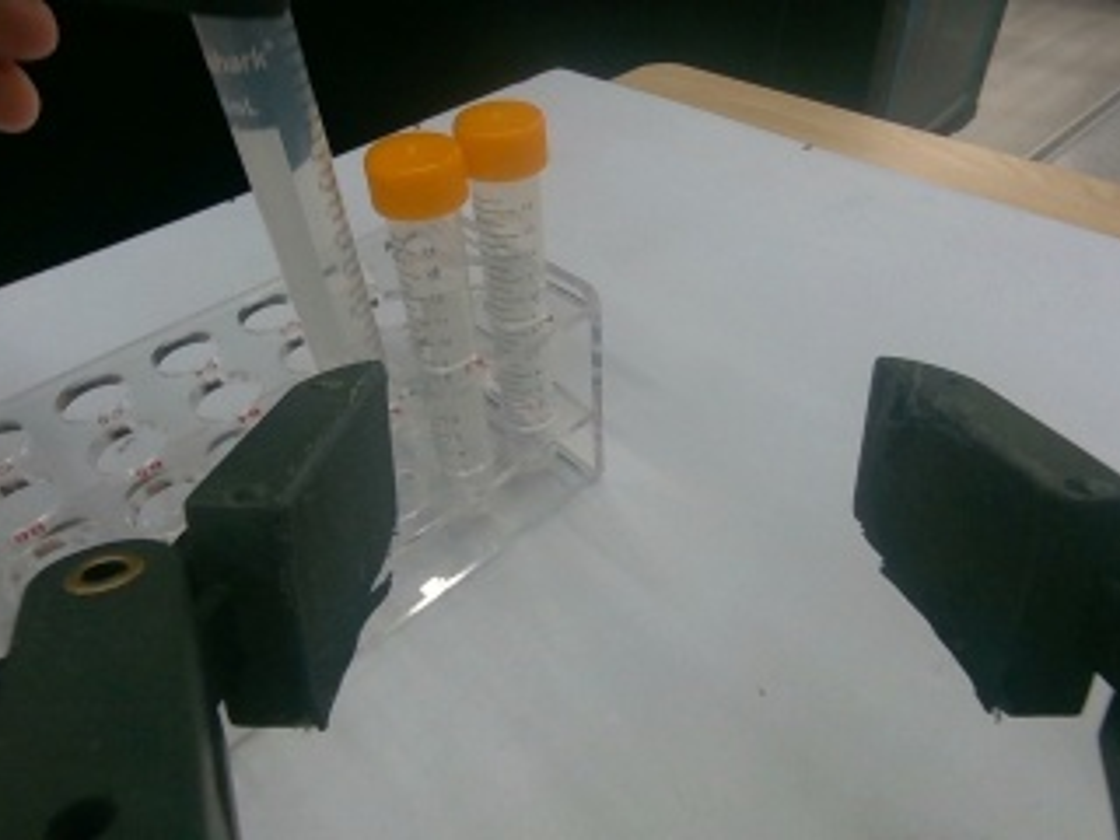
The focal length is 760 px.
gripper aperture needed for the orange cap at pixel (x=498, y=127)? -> 0.7 inches
